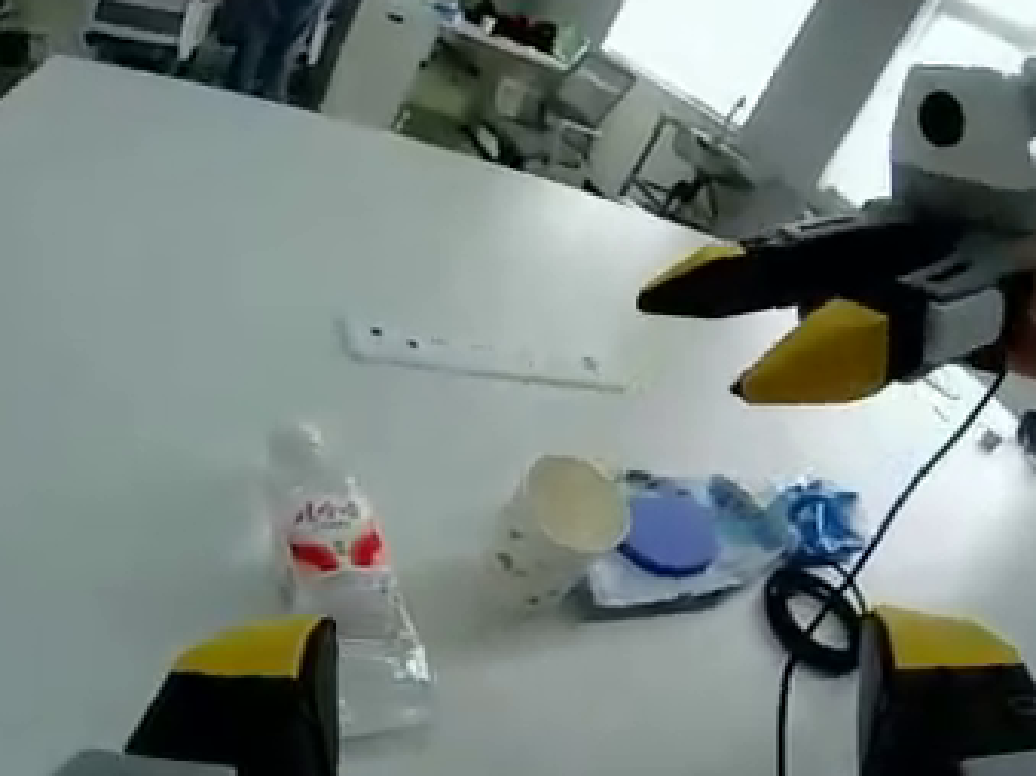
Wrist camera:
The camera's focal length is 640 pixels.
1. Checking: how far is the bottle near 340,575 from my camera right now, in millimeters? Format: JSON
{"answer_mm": 261}
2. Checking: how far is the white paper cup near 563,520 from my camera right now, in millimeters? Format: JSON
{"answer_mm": 338}
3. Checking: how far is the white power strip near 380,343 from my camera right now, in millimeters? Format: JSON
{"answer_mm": 510}
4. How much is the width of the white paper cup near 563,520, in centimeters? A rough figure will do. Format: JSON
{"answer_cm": 5}
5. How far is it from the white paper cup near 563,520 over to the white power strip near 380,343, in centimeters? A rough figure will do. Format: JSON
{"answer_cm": 25}
